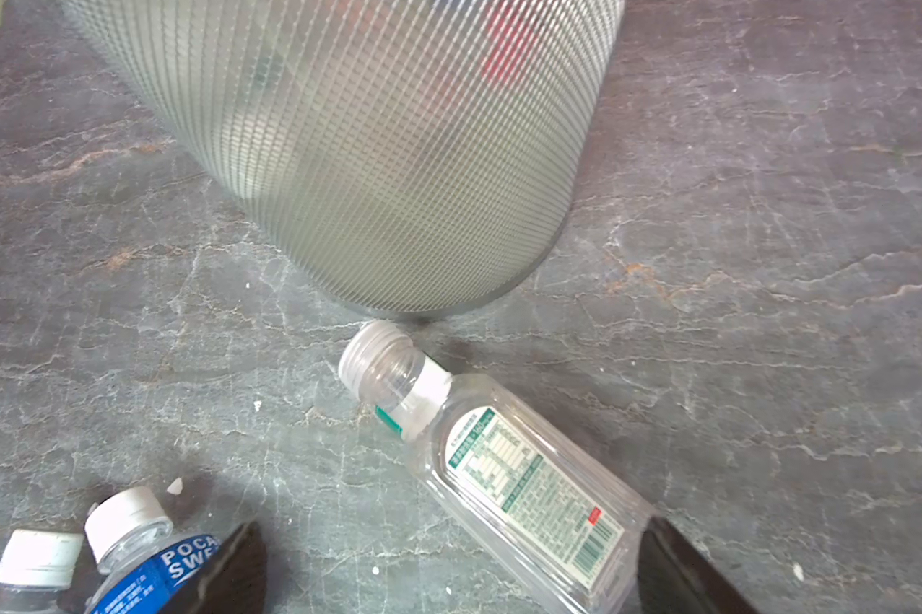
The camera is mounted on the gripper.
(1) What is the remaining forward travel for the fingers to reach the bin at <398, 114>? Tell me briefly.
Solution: Close to 9.6cm.
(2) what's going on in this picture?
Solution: a gripper's dark fingertips are over a grey stone-look surface with a clear plastic bottle lying near a mesh bin and two more bottles in the corner.
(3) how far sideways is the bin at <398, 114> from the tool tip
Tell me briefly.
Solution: Just about 1.3cm to the left.
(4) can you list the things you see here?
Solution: there's a mesh bin with some things inside, a clear bottle with a green and white label, a blue-labelled bottle, another white-capped bottle, and two dark gripper tips.
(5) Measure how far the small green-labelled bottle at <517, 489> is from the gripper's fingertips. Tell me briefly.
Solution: 11.9cm from the fingertips.
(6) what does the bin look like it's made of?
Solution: silvery metal mesh
